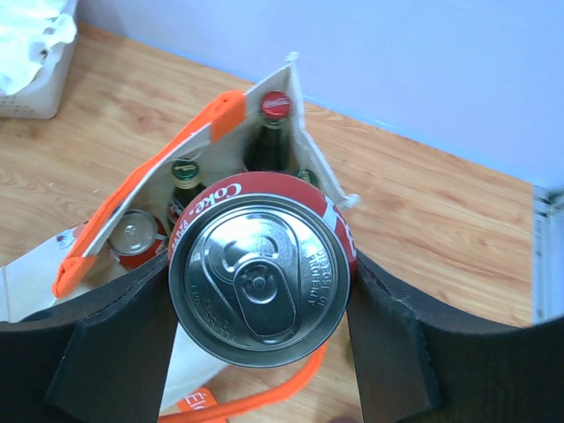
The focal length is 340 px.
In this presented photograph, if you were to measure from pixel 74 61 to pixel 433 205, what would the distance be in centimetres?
66.0

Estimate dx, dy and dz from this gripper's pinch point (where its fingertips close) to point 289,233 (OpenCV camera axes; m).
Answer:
(0.009, -0.012, -0.048)

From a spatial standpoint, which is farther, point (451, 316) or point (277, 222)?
point (277, 222)

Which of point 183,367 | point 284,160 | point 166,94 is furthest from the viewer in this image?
point 166,94

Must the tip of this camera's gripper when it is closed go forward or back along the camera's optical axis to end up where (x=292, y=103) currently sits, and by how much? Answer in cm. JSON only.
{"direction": "forward", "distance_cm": 15.6}

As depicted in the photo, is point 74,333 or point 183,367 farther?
point 183,367

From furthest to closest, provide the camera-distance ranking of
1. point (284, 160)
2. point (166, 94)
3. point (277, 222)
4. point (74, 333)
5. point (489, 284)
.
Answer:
point (166, 94), point (489, 284), point (284, 160), point (277, 222), point (74, 333)

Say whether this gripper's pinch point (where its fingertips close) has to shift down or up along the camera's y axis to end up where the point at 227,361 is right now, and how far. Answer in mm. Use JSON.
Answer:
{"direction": "down", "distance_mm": 27}

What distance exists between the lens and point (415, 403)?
0.070 meters

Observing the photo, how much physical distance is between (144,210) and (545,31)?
51.6 cm

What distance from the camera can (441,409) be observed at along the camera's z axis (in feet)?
0.204

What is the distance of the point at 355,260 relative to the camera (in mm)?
120

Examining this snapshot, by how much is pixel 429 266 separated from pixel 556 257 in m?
0.259

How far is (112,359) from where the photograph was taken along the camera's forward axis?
0.078 meters

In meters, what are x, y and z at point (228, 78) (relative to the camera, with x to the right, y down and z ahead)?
(-0.092, -0.235, 0.617)

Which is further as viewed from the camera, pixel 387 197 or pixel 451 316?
pixel 387 197

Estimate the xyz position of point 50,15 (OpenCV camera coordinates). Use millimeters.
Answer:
(-313, -265, 464)

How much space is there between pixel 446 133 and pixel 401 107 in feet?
0.310

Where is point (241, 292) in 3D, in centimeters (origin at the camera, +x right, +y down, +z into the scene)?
(-1.1, 2.4, 10.0)

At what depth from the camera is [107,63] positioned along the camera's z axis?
59.4 cm

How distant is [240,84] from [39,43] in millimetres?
298

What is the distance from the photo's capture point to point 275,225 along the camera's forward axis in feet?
0.329

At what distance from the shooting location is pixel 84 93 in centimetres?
56.4

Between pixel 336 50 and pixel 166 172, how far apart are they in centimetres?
33.9

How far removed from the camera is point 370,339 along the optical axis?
97 mm

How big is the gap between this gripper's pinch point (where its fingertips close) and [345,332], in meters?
0.364

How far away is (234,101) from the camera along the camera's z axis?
0.279 metres
